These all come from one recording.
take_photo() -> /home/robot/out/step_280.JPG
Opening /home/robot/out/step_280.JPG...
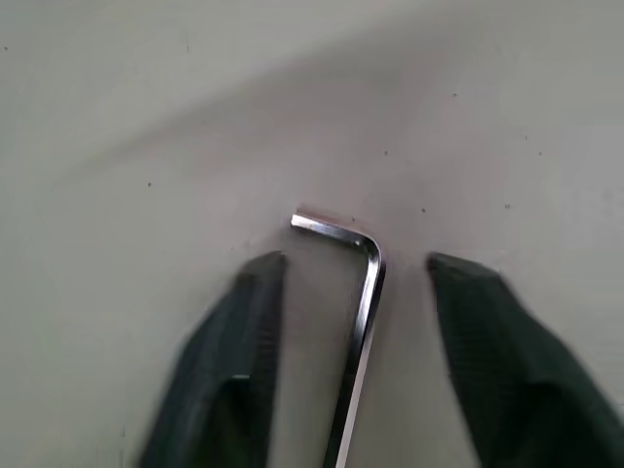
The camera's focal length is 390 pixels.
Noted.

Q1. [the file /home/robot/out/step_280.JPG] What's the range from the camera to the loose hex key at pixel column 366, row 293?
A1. It's 0.100 meters away.

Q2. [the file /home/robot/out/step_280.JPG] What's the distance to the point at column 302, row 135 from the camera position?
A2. 0.109 meters, roughly.

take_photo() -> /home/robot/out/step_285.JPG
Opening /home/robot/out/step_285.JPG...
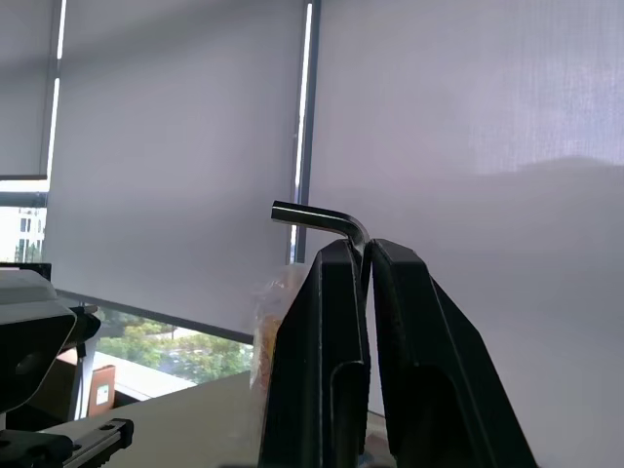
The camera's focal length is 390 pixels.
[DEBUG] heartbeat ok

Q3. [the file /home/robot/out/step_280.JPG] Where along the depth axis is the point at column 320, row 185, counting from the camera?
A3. Around 0.106 meters.

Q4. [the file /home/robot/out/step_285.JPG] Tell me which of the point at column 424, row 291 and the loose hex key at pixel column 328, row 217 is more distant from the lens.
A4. I think the loose hex key at pixel column 328, row 217.

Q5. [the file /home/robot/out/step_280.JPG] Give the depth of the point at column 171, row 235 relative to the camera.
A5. That's 0.105 meters.

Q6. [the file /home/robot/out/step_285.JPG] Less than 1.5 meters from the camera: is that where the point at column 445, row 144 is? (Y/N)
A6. Y.

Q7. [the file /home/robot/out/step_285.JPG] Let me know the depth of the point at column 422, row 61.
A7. About 0.648 meters from the camera.

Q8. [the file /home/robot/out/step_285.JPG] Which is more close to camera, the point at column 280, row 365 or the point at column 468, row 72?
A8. The point at column 280, row 365 is closest.

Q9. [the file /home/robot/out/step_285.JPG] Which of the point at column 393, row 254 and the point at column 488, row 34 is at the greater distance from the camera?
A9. the point at column 488, row 34

